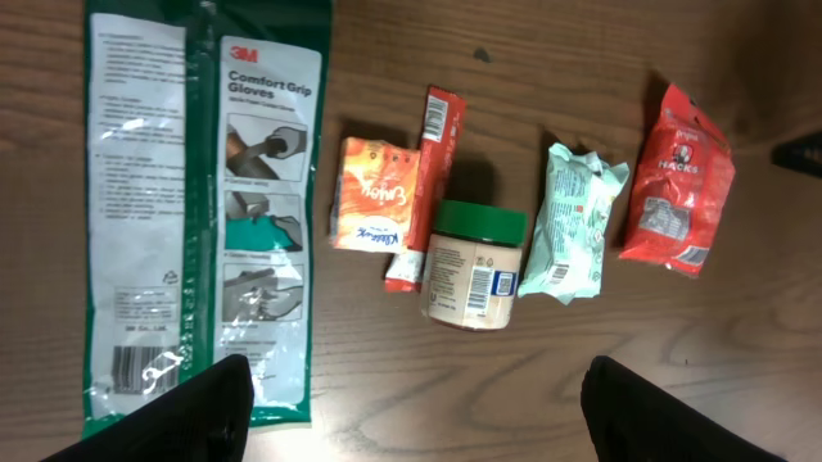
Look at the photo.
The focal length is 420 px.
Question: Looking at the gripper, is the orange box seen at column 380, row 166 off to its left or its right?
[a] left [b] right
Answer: a

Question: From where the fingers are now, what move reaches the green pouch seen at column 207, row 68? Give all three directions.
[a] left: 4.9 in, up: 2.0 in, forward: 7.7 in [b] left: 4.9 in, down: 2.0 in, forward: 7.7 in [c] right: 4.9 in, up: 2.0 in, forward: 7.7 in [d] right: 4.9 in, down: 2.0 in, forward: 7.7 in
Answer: a

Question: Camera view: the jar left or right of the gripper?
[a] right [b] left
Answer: a

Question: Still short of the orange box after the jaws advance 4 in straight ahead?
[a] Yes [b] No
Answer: a

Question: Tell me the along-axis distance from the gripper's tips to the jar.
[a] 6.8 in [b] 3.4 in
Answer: a

